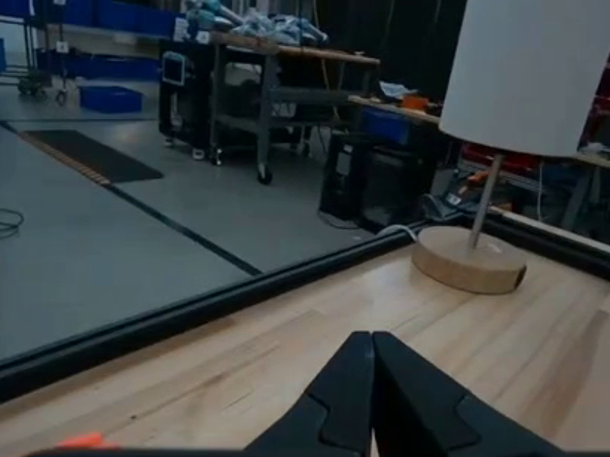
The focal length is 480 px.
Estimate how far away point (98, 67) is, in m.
4.72
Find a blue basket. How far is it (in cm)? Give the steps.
Pixel: (110, 98)
Edges: (81, 99), (142, 99)
Size in pixels = 142 − 81 = 61 px
Physical size ≈ 57.5 cm
Distance = focal length × physical size ÷ size in pixels = 480 × 57.5 ÷ 61 = 452.5 cm
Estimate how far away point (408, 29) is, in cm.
388.5
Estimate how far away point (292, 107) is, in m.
4.03
